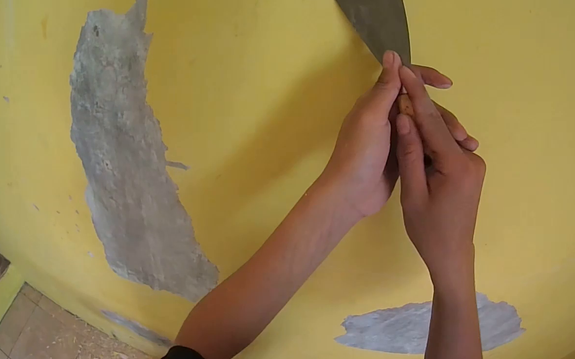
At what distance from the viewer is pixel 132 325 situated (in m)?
0.927

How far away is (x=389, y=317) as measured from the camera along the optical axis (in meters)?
0.547

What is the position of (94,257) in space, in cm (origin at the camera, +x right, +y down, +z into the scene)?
(-51.4, 20.5, 65.6)

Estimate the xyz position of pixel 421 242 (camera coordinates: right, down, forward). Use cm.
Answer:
(10.6, 5.0, 21.6)

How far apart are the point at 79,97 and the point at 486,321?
886 millimetres

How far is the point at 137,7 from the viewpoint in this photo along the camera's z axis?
25.5 centimetres

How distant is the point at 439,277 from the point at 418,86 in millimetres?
156

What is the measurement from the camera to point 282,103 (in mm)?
313

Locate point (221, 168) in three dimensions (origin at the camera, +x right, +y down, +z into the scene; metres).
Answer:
(-0.085, -0.014, 0.375)

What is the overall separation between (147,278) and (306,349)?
0.455m

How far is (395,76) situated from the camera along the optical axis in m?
0.206

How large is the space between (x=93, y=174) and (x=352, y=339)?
2.175 feet

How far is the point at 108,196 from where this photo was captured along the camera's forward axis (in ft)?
1.546

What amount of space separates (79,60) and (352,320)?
2.217 feet

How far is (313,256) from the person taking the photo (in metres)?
0.250

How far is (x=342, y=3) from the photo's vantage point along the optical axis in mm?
226

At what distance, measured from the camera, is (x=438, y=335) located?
0.850 ft
